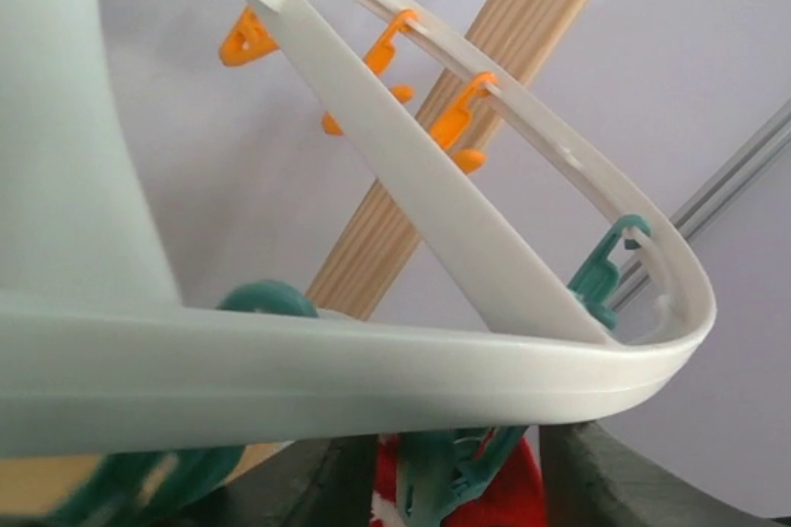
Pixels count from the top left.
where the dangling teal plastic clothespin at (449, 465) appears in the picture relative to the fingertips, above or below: below
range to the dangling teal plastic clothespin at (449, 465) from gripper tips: 1.6 centimetres
